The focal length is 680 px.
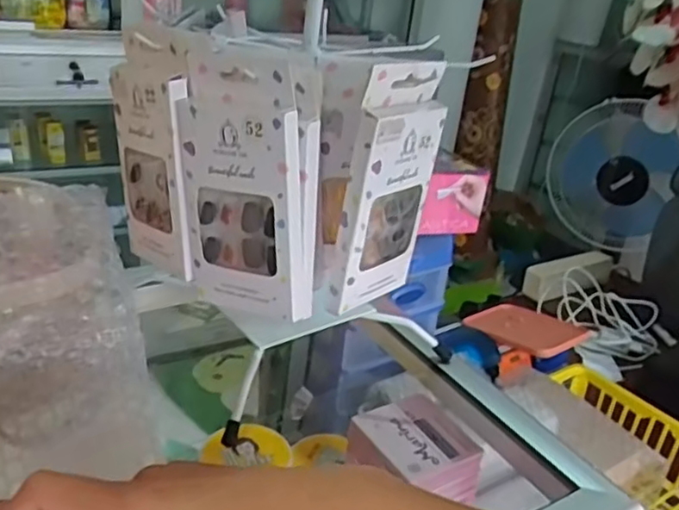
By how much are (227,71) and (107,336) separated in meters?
0.165

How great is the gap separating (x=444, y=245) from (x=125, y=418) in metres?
0.408

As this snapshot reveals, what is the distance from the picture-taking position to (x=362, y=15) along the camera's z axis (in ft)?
7.819

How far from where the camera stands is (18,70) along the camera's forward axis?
1.581m

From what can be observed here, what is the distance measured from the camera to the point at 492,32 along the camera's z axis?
2.465 m

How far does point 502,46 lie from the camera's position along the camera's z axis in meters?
2.454

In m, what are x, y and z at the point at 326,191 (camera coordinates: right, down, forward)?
(-0.008, -0.038, 0.410)

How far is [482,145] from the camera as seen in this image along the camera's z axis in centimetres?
256.5

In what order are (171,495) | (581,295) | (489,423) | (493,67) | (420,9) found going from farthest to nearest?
(493,67)
(420,9)
(581,295)
(489,423)
(171,495)

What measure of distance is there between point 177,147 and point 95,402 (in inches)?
6.04

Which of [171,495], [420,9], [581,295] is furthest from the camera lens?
[420,9]

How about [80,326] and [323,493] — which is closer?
[323,493]

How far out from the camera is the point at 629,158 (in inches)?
69.95

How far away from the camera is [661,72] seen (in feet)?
3.518

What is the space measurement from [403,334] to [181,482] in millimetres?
296

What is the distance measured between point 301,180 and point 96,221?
0.131 meters

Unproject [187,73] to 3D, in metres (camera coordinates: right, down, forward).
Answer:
(-0.083, -0.098, 0.367)

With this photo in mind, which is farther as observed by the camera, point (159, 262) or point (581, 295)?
point (581, 295)

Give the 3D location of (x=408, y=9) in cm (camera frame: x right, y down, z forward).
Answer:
(22.7, -81.1, 223.4)

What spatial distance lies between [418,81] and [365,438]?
0.279m

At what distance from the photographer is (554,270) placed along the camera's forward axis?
3.714ft

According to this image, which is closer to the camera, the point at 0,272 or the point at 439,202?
the point at 0,272

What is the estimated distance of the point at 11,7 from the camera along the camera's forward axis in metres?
1.650
